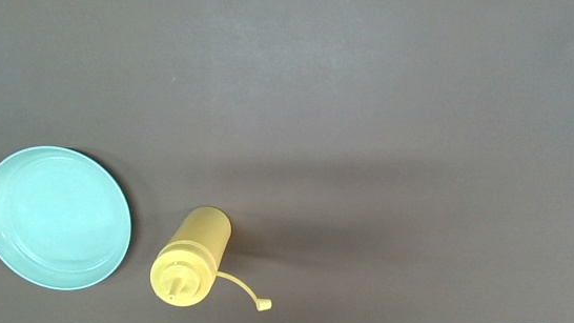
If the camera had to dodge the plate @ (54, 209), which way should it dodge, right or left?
Right.
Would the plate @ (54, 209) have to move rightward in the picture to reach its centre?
Yes.
